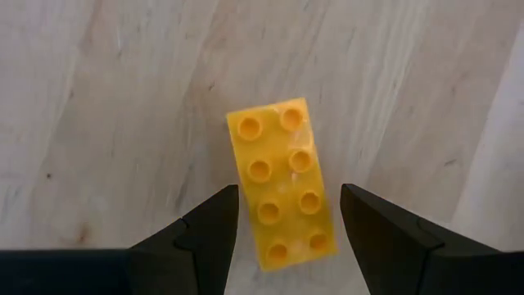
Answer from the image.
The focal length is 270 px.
Do you know how far the fingertips are from the yellow brick at (270, 128)?
2.9 cm
